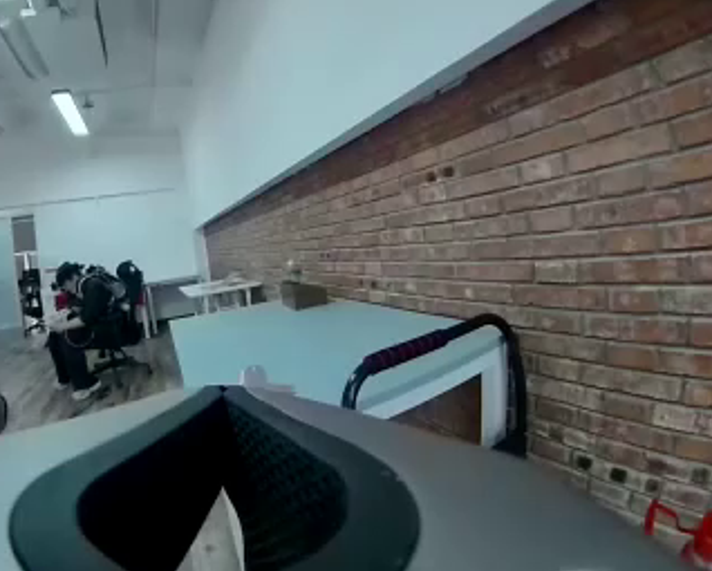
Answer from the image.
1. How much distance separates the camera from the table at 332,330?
The table at 332,330 sits about 45.2 inches away.
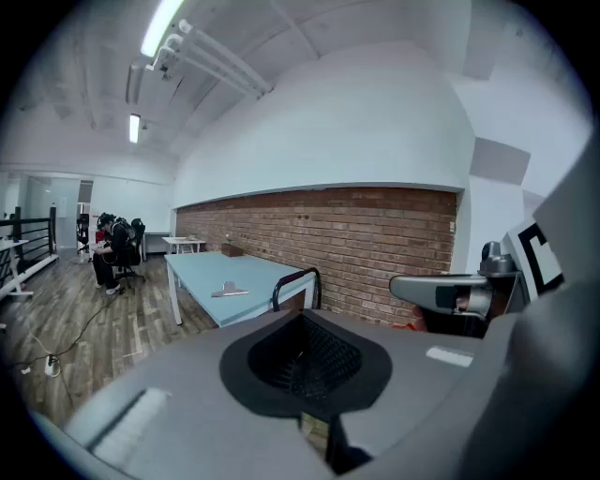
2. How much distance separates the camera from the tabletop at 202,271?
The tabletop at 202,271 sits about 32.6 inches away.
